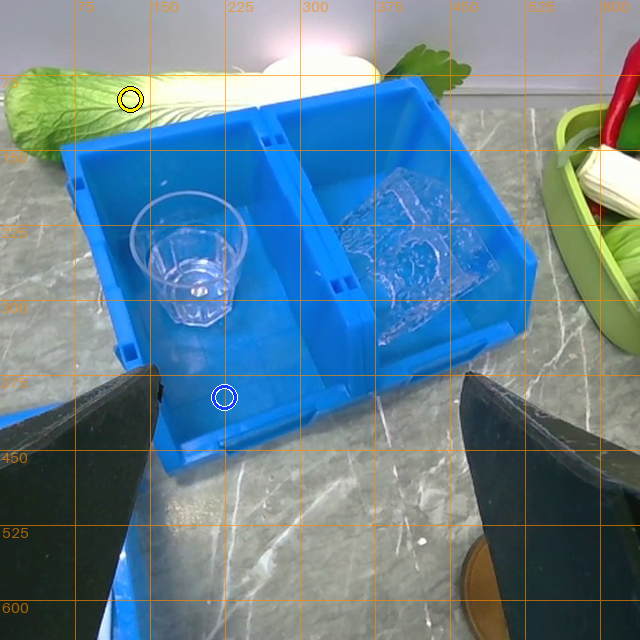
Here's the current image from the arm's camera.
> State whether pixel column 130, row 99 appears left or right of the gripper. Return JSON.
{"estimate": "left"}
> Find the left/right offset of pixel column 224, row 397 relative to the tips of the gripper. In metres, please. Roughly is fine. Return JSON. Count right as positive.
{"right_m": -0.08}
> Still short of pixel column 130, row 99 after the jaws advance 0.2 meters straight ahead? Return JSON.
{"estimate": true}
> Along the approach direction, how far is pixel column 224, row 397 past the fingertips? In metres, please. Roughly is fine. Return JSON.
{"estimate_m": 0.14}
